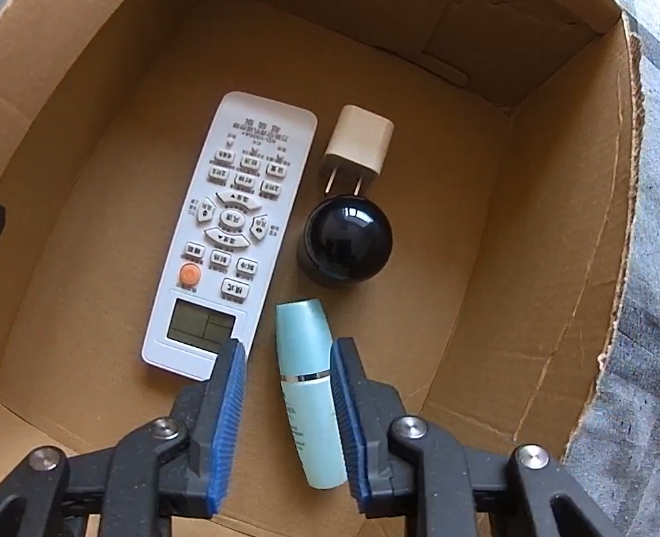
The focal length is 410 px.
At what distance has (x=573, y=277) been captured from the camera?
126 millimetres

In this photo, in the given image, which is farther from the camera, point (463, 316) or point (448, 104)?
point (448, 104)

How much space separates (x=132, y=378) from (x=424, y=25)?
0.24m

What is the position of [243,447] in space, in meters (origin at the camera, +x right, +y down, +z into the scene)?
(-0.040, 0.087, 0.181)

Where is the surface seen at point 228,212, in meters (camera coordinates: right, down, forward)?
(-0.043, -0.024, 0.170)

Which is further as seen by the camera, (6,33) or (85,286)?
(85,286)

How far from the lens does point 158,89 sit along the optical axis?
0.19 meters

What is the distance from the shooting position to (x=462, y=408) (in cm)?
16.3

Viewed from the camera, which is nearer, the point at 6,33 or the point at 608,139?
the point at 6,33

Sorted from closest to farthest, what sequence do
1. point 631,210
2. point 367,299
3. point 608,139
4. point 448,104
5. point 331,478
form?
point 631,210 → point 608,139 → point 331,478 → point 367,299 → point 448,104

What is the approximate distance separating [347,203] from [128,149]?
0.12 m

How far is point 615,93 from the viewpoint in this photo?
124mm

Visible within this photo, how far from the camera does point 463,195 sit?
0.21 meters

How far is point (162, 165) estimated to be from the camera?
18.9 cm

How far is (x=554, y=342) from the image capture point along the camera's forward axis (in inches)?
4.84

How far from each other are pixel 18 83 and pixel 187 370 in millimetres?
135

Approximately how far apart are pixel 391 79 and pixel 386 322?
5.37 inches

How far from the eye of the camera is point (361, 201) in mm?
167

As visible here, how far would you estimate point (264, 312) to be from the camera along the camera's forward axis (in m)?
0.19

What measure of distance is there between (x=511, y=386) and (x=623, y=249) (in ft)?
0.21

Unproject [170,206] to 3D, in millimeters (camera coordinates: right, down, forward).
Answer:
(-78, -30, 188)

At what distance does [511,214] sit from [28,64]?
0.22 m

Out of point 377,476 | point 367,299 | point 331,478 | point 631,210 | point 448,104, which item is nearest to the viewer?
point 377,476
